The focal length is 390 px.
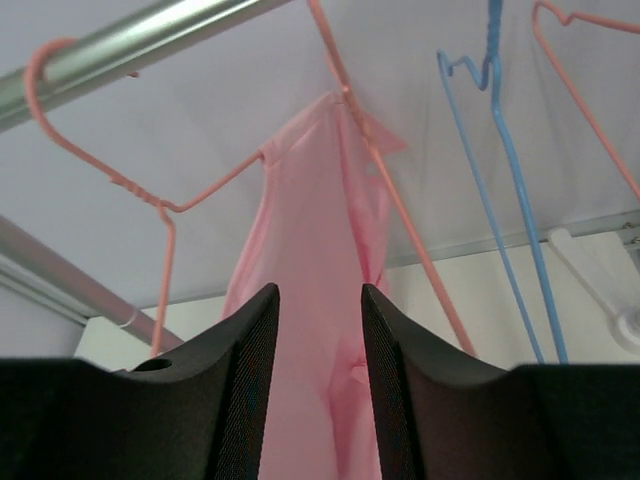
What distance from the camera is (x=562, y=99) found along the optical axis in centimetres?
48.1

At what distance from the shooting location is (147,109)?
1.607 feet

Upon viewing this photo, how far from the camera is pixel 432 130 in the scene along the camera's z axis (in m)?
0.517

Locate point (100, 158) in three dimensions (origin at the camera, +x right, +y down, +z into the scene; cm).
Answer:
(-32.0, -12.0, 55.5)

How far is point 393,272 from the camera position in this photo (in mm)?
721

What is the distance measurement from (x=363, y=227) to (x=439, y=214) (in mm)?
227

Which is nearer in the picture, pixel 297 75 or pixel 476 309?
pixel 297 75

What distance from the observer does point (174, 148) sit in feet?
1.767

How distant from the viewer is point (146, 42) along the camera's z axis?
0.170m

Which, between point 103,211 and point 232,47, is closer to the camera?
point 232,47

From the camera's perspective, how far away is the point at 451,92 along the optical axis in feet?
1.553

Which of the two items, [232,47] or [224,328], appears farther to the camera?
[232,47]

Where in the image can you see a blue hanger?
(522,190)

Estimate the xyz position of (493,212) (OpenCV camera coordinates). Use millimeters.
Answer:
(277, -48, 638)

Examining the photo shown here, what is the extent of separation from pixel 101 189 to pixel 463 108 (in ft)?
1.775

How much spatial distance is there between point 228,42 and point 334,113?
152 mm

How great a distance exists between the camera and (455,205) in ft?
2.060

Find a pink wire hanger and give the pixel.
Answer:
[163,208]

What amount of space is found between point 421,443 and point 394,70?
45.6 cm
